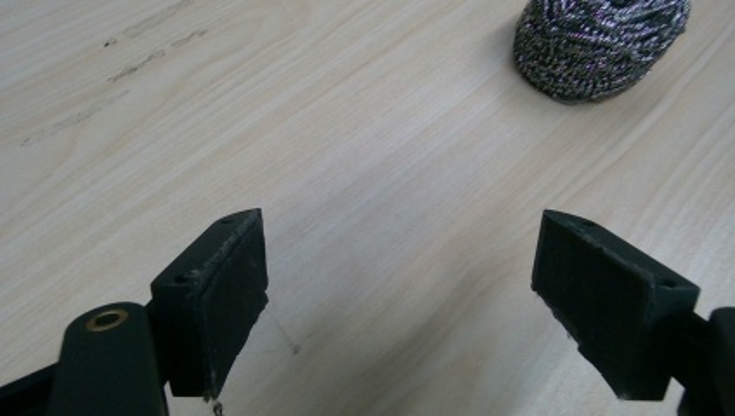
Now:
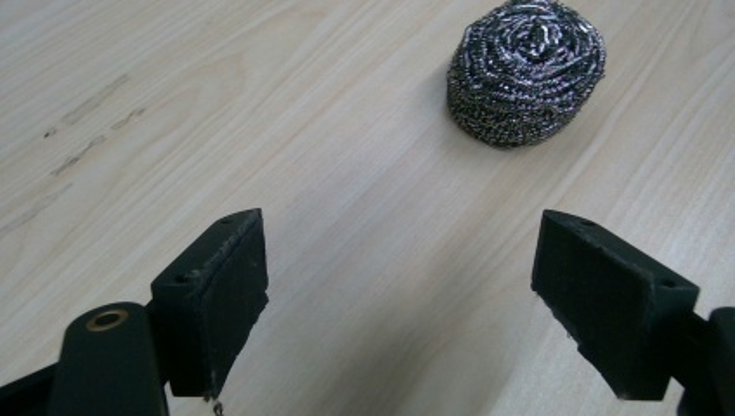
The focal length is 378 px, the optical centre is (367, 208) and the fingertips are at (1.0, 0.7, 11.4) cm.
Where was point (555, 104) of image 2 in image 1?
[635, 50]
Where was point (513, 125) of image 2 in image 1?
[586, 72]
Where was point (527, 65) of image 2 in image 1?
[612, 7]
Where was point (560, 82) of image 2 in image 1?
[644, 27]
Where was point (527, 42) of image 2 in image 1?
out of view
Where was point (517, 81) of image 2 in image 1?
[600, 22]
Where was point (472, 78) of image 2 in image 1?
[550, 21]
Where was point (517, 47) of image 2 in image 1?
out of view
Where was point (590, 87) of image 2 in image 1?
[671, 38]
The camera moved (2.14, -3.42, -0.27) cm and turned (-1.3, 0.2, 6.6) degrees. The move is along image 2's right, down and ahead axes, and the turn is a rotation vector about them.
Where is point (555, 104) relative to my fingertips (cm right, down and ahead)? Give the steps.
Same point in image 1: (635, 50)
Lens distortion: small
With the camera's turn undone = (635, 50) rotated by (1.3, -0.2, -6.6) degrees = (615, 10)
Shift in y = 10 − 104 = -94 px
Pixels from centre = 10 − 208 = -198 px
Depth = (focal length × move down − pixels from centre × move ahead) ÷ shift = (378 × (-3.42) − (-198) × (-0.27)) ÷ (-94) = (-1292.76 − 53.46) ÷ (-94) = -1346.22 ÷ (-94) = 14.3 cm
Right of the camera = (x − centre x) × depth ÷ focal length = (555 − 367) × 14.3 ÷ 378 = 7.1 cm
Down from the camera = (y − centre y) × depth ÷ focal length = (104 − 208) × 14.3 ÷ 378 = -3.9 cm
From the fingertips = (right, down, depth) − fingertips = (7.1, -3.9, 14.3) − (1.0, 0.7, 11.4) = (6.1, -4.6, 2.9) cm
Would closing now pinch that exact spot? no
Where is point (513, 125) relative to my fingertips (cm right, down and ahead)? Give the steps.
Same point in image 1: (586, 72)
Lens distortion: small
With the camera's turn undone = (586, 72) rotated by (1.3, -0.2, -6.6) degrees = (569, 38)
Shift in y = 38 − 125 = -87 px
Pixels from centre = 38 − 208 = -170 px
Depth = (focal length × move down − pixels from centre × move ahead) ÷ shift = (378 × (-3.42) − (-170) × (-0.27)) ÷ (-87) = (-1292.76 − 45.9) ÷ (-87) = -1338.66 ÷ (-87) = 15.4 cm
Right of the camera = (x − centre x) × depth ÷ focal length = (513 − 367) × 15.4 ÷ 378 = 5.9 cm
Down from the camera = (y − centre y) × depth ÷ focal length = (125 − 208) × 15.4 ÷ 378 = -3.4 cm
From the fingertips = (right, down, depth) − fingertips = (5.9, -3.4, 15.4) − (1.0, 0.7, 11.4) = (4.9, -4.1, 4.0) cm
Would closing now pinch that exact spot? no
